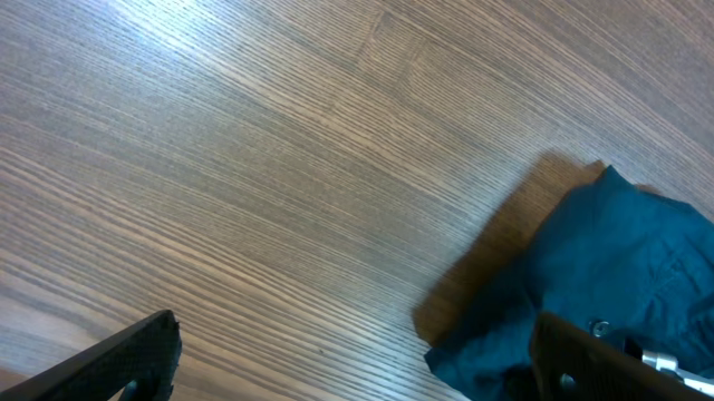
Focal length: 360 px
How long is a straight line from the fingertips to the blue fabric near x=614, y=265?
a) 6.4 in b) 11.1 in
b)
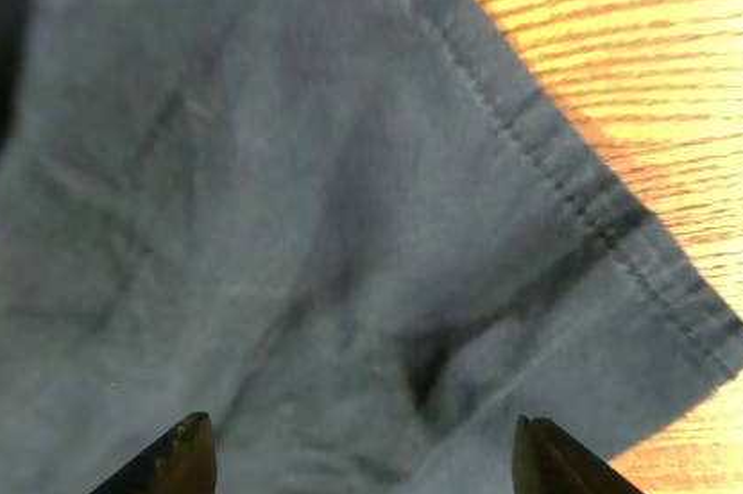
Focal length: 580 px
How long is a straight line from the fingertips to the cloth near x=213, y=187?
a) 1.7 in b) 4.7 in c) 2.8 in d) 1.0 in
c)
